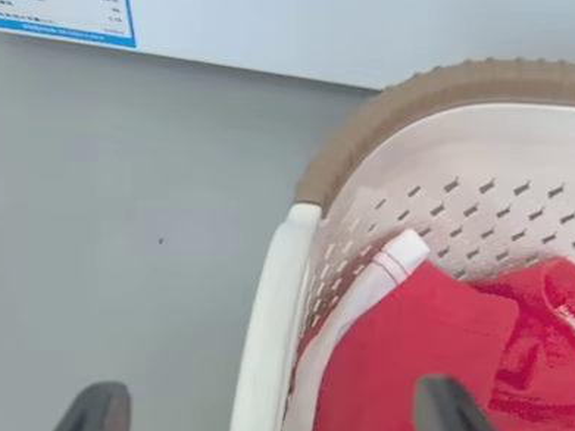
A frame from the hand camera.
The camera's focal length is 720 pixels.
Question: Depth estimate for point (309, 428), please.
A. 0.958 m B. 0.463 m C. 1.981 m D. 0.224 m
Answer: D.

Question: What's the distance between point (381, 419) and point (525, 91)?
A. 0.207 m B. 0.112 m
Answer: B.

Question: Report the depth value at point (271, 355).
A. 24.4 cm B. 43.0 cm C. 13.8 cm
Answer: C.

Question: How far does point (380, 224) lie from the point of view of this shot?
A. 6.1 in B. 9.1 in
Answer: B.

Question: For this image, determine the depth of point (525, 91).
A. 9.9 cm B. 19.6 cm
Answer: B.

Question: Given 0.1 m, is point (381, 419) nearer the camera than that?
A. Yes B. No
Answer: B.

